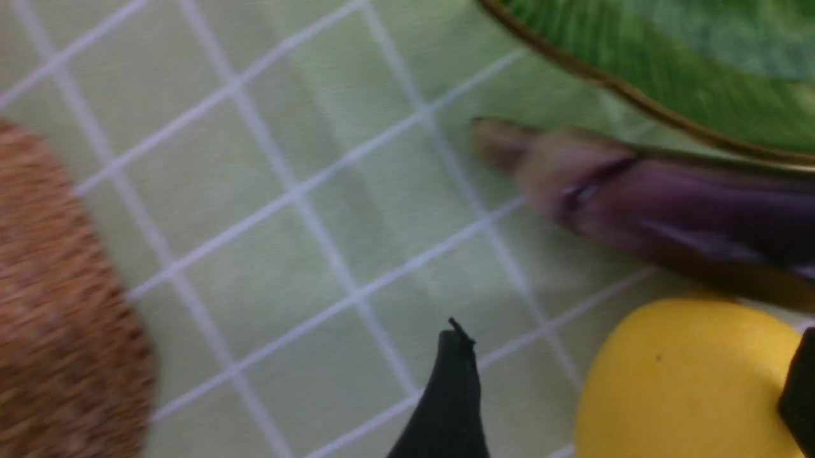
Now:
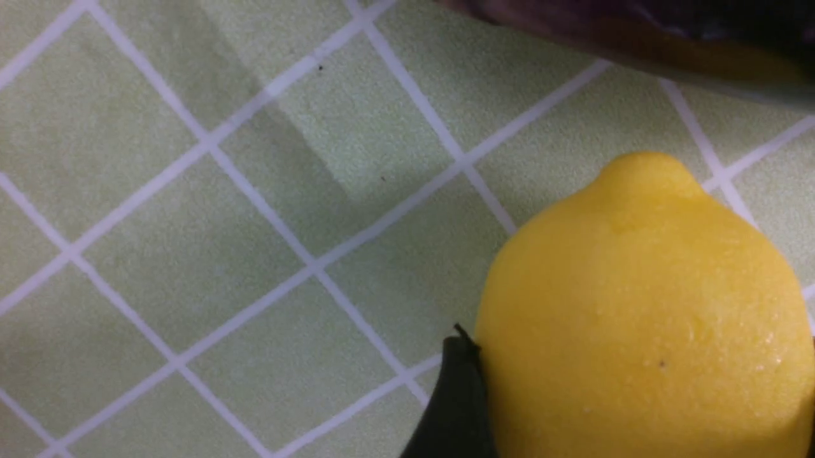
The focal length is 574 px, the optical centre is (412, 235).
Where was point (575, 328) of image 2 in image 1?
out of view
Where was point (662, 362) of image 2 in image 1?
out of view
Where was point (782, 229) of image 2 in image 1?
hidden
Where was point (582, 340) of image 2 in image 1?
out of view
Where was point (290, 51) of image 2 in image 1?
[428, 237]
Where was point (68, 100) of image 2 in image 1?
[263, 258]
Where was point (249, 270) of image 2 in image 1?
[374, 395]
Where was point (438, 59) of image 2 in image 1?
[535, 251]
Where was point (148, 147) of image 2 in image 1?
[314, 296]
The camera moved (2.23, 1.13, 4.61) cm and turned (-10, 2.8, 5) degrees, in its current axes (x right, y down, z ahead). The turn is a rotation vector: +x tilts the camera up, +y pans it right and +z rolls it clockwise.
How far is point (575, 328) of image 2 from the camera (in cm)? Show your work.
Match in image 1: out of view, so can't triangulate
Estimated depth ≈ 9.0 cm
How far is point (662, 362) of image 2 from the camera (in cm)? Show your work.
Match in image 1: out of view, so can't triangulate
Estimated depth ≈ 8.4 cm
